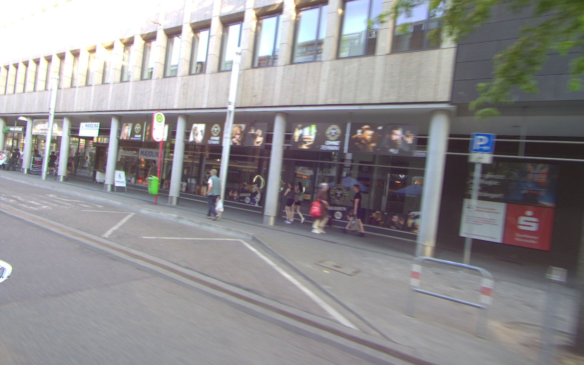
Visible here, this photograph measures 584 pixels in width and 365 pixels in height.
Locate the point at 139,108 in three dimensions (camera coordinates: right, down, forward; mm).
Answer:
(-7194, -3679, 14018)

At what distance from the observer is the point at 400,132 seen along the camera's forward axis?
8539 mm

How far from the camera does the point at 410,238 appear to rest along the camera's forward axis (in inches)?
441

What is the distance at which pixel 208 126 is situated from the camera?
40.5 ft

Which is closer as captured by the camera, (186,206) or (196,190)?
(186,206)

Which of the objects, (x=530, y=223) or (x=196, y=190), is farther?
(x=196, y=190)

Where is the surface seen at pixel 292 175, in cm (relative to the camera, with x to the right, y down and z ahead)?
(-5, -66, 1382)

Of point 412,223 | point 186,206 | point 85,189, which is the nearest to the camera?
point 412,223

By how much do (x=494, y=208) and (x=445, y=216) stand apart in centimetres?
146

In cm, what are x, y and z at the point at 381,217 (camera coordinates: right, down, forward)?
(346, 99, 1173)

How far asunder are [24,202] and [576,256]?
56.6ft

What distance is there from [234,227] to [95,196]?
734cm

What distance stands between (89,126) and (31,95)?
7109mm

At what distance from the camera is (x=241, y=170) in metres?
23.1

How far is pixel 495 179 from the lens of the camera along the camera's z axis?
9.78 m

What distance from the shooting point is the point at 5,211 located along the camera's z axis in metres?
8.32

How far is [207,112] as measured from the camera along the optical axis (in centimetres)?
1189

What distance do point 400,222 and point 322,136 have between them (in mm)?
4529

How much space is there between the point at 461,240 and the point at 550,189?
286 centimetres

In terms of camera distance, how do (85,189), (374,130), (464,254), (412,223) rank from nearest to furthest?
(374,130) → (464,254) → (412,223) → (85,189)

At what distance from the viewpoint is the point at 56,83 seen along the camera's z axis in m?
18.6

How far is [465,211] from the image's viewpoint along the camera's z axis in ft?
33.4
